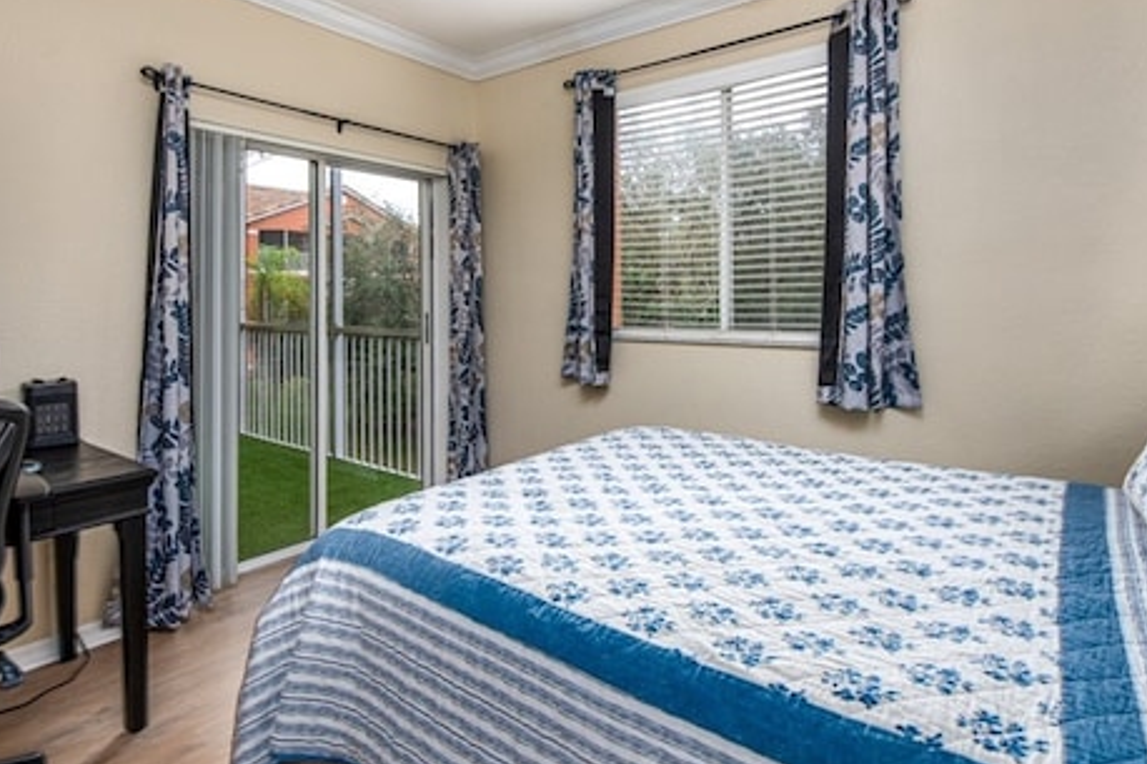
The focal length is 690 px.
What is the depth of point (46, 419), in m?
2.355
